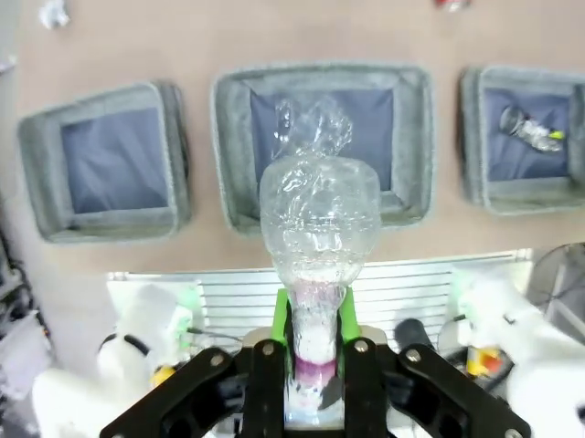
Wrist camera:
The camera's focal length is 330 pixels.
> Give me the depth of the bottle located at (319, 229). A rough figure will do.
13 centimetres.
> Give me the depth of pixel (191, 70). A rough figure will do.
44 centimetres.
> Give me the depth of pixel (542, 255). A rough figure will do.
146 centimetres.
